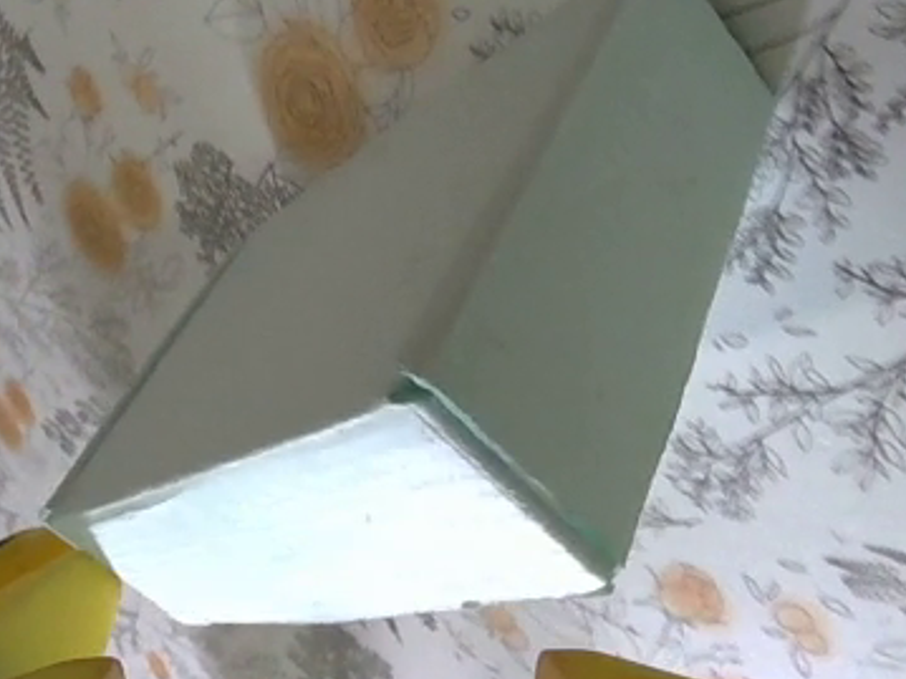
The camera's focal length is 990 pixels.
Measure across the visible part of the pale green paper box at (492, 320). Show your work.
Actual size ≈ 13.9 cm
Endpoints: (270, 619), (715, 22)
Size in pixels = √((715 - 270)² + (619 - 22)²) = 745 px
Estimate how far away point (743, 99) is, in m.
0.174
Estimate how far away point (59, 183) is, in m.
0.392
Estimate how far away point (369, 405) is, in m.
0.123
